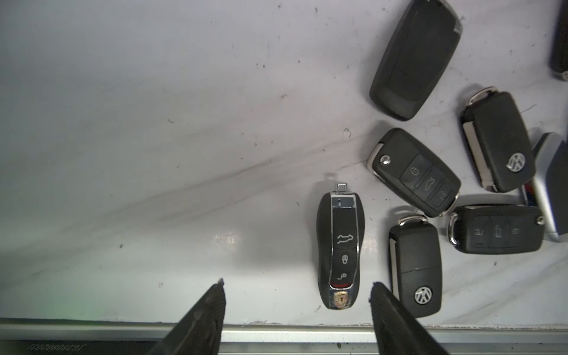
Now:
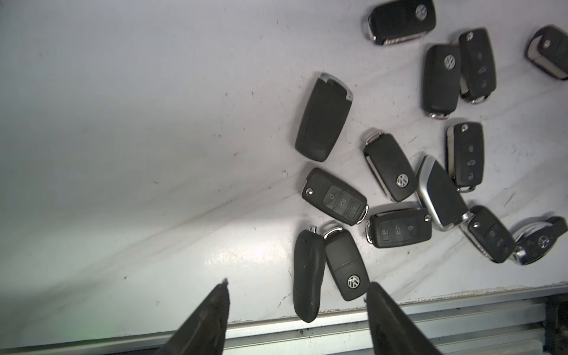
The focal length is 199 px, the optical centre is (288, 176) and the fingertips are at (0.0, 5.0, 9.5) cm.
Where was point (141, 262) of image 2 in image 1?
[143, 228]
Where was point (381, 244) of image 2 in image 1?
[471, 248]
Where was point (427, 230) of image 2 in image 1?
[535, 237]
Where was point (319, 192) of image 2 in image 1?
[399, 163]
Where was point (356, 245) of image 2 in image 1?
[438, 246]
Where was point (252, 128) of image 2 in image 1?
[310, 61]
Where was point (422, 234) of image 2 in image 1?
[528, 242]
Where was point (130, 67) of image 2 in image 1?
out of view
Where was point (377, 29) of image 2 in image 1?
out of view
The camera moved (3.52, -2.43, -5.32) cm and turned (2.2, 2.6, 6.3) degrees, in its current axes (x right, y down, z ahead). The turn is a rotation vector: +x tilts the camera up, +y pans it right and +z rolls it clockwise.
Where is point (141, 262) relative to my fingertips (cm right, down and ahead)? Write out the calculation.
Same point in image 1: (143, 228)
Lens distortion: small
Without the rotation = (143, 228) rotated by (-2.2, -2.6, -6.3) degrees = (134, 255)
Shift in x = 134 - 141 = -7 px, too small to triangulate
Depth by eye ≈ 18.1 cm
Right of the camera ≈ -13.5 cm
Down from the camera ≈ 7.3 cm
Offset = (right, down, depth) - fingertips = (-13.5, 7.3, 18.1) - (0.0, 5.0, 9.5) = (-13.5, 2.3, 8.6) cm
Between the fingers? no
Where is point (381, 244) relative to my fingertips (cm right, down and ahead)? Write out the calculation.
Same point in image 1: (471, 248)
Lens distortion: small
Without the rotation = (471, 248) rotated by (-2.2, -2.6, -6.3) degrees = (464, 234)
Shift in x = 464 - 381 = 83 px
Pixels from centre = 464 - 288 = 176 px
Depth = (focal length * move right - pixels from centre * move ahead) / shift = (199 * 3.52 - 176 * (-5.32)) / 83 = (700.48 - (-936.32)) / 83 = 1636.8 / 83 = 19.7 cm
Right of the camera ≈ 9.2 cm
Down from the camera ≈ 6.3 cm
Offset = (right, down, depth) - fingertips = (9.2, 6.3, 19.7) - (0.0, 5.0, 9.5) = (9.2, 1.3, 10.2) cm
Between the fingers? no
